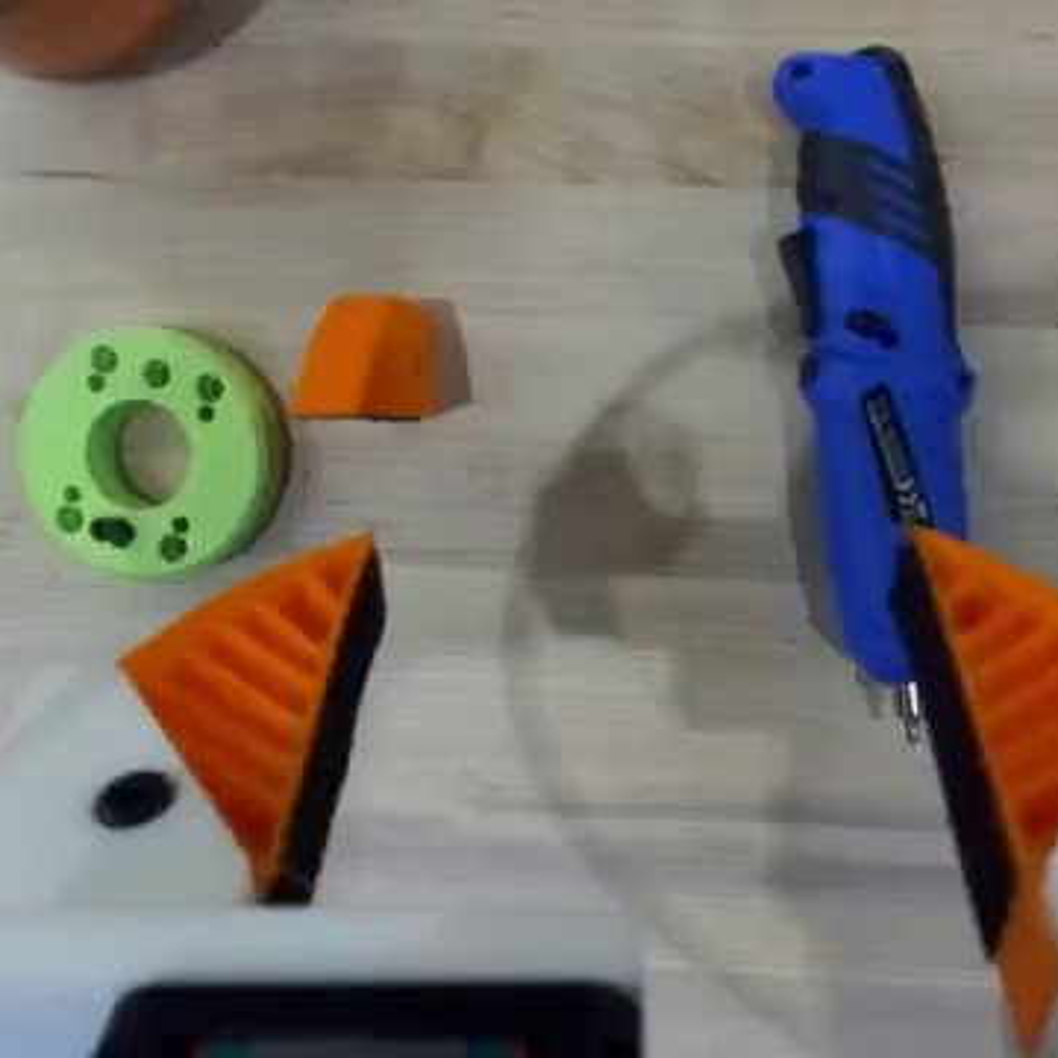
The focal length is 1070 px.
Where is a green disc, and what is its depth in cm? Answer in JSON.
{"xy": [127, 368], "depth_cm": 37.0}
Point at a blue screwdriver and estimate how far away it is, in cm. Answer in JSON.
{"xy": [886, 380], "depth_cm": 33.4}
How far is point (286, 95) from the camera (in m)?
0.380
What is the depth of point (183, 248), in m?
0.386
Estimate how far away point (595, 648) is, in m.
0.389
